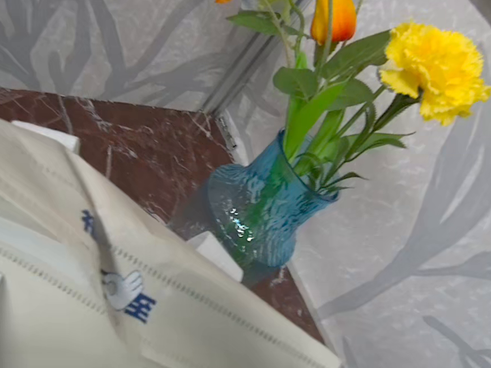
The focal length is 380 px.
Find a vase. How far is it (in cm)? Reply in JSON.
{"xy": [253, 201], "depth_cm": 38.5}
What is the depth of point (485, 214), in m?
0.44
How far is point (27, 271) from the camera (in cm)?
13.4
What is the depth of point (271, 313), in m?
0.13
